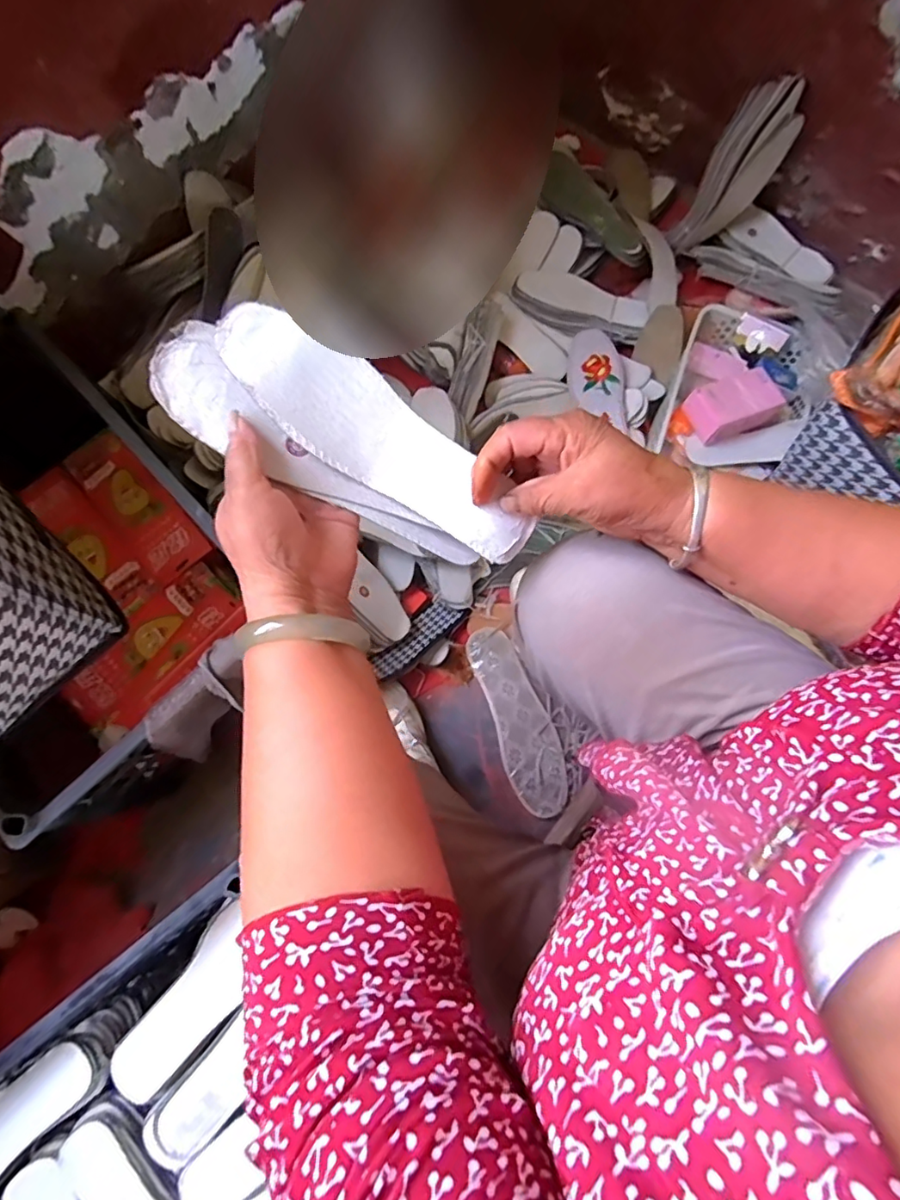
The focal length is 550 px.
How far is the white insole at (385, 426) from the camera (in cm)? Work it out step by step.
Edge pixels: (231, 313), (511, 558)
Real size ≈ 23.5 cm
Apparent size = √((511 - 231)² + (558 - 313)²) = 372 px
Distance from the camera = focal length · real size / apparent size = 550 · 23.5 / 372 = 34.7 cm
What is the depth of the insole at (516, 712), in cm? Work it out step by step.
Edge pixels: (487, 627), (551, 818)
Real size ≈ 28.5 cm
Apparent size = √((551 - 487)² + (818 - 627)²) = 201 px
Distance from the camera = focal length · real size / apparent size = 550 · 28.5 / 201 = 78.0 cm
